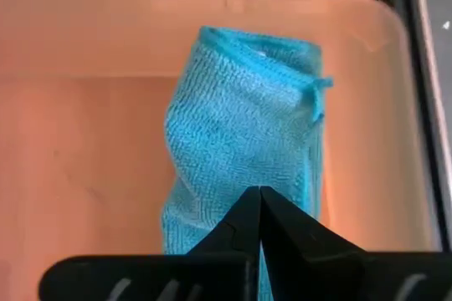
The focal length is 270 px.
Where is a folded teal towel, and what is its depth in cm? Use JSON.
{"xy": [243, 125], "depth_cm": 13.2}
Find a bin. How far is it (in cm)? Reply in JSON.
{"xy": [63, 125], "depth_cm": 15.4}
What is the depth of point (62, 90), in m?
0.156
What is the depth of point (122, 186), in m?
0.155
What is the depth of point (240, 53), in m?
0.128
